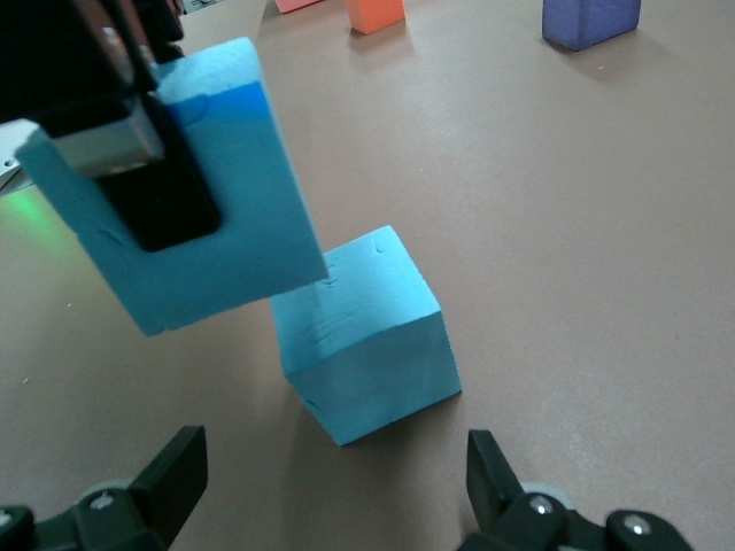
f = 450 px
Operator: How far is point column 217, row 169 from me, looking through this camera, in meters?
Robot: Point column 217, row 169 sits about 0.117 meters away.
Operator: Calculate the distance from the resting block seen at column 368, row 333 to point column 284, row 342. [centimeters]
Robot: Just about 3.4 centimeters.
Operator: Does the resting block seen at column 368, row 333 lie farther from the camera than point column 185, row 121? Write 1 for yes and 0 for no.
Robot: 1
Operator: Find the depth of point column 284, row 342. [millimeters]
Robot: It's about 175 millimeters away.
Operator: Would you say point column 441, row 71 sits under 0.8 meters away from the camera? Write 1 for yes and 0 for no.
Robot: 1
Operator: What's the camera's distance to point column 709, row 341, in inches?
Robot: Approximately 7.5 inches.
